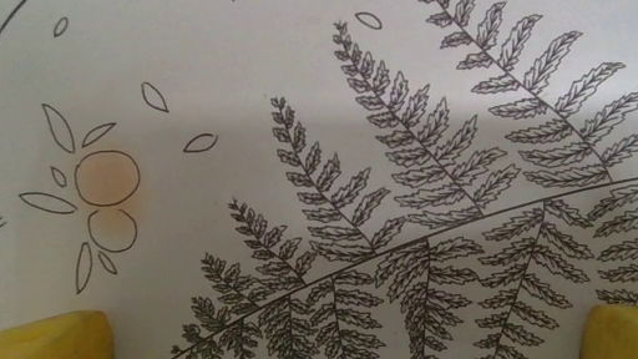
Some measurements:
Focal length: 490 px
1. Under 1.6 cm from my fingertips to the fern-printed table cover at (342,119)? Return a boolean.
False
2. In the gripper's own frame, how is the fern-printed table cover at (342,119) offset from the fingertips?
Left: 0.2 cm / up: 3.7 cm / forward: 1.5 cm
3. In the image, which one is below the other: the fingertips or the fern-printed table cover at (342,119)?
The fingertips
